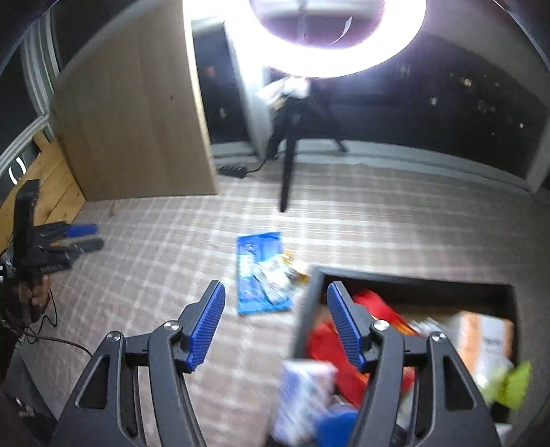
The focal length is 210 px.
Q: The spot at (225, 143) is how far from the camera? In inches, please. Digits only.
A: 18.9
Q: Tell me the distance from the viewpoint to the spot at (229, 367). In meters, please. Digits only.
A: 0.212
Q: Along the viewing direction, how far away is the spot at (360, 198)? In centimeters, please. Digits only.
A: 35.5
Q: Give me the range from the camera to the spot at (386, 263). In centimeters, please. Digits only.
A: 27.0
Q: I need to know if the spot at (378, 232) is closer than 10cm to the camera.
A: no
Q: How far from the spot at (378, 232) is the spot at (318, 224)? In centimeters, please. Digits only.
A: 9.7
